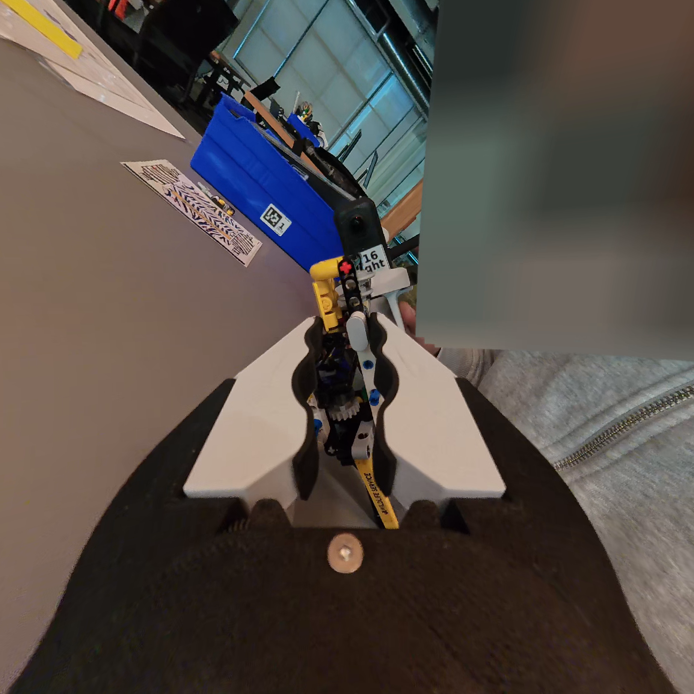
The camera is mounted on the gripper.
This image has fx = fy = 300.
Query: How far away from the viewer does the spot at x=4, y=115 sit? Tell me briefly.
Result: The distance from the camera to the spot at x=4, y=115 is 8.7 inches.
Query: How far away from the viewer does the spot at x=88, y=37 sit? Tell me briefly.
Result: The distance from the camera to the spot at x=88, y=37 is 18.5 inches.
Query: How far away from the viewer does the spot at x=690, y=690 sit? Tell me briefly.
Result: The distance from the camera to the spot at x=690, y=690 is 5.0 inches.
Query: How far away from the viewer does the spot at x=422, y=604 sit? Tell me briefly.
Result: The distance from the camera to the spot at x=422, y=604 is 1.7 inches.
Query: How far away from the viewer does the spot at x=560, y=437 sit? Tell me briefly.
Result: The distance from the camera to the spot at x=560, y=437 is 8.7 inches.
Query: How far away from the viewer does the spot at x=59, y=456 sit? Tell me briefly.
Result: The distance from the camera to the spot at x=59, y=456 is 4.6 inches.
